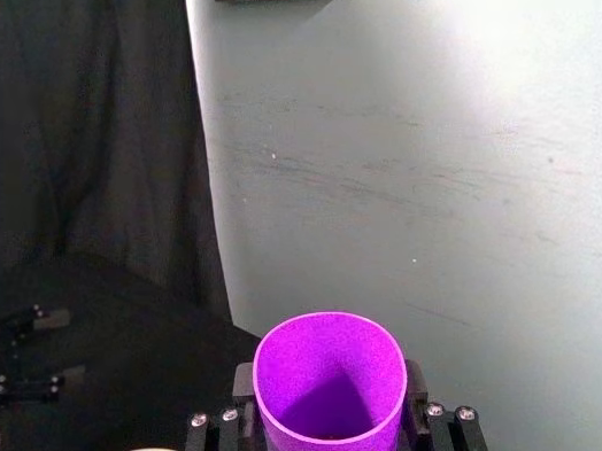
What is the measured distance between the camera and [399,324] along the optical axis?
0.850m

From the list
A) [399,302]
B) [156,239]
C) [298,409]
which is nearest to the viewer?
[298,409]

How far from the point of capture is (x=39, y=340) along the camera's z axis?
2.092ft

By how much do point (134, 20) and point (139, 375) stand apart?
2.130 ft

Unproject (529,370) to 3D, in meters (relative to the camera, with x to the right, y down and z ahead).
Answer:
(0.362, 0.230, 0.723)

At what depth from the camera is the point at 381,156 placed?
2.514 ft

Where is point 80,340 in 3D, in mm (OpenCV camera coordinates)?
(-311, 163, 638)

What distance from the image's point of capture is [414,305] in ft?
2.675

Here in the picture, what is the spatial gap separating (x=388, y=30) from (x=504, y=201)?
316mm

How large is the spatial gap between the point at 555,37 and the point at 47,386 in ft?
2.274

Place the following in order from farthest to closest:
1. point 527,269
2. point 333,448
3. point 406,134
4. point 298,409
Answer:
point 406,134
point 527,269
point 298,409
point 333,448

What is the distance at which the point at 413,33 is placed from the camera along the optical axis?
674mm

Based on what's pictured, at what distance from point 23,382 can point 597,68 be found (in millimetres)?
716

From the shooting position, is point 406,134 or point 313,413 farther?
point 406,134

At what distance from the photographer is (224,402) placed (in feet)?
1.753

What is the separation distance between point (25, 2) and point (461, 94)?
72.0 cm

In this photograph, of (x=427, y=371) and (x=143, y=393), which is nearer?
(x=143, y=393)

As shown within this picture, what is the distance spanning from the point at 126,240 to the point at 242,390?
89.5cm

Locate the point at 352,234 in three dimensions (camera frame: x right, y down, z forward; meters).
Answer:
(0.096, 0.017, 0.852)

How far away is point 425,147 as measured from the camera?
0.715 m

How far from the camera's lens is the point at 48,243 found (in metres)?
0.878

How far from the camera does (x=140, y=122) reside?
0.907 m

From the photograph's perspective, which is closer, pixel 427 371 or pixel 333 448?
pixel 333 448
